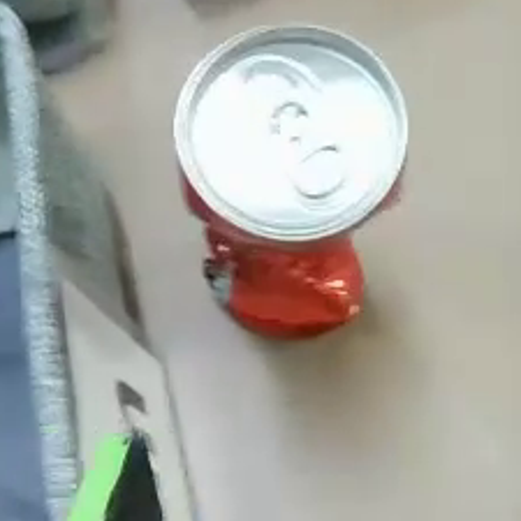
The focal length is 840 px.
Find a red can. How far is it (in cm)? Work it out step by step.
Pixel: (290, 119)
Edges: (184, 181), (397, 181)
Size in pixels = 397 - 184 = 213 px
Physical size: about 4.7 cm
Distance = focal length * physical size / size in pixels = 840 * 4.7 / 213 = 18.5 cm
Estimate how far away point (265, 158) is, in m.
0.186
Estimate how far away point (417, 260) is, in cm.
30.4
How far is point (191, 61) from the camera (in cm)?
35.6
